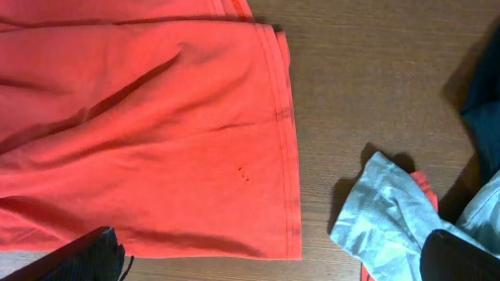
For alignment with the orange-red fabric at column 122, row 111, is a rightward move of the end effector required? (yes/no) no
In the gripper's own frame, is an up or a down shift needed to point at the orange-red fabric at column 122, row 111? down
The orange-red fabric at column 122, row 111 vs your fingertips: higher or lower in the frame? higher
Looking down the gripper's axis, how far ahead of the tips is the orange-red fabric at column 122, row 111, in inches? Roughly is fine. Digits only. 9
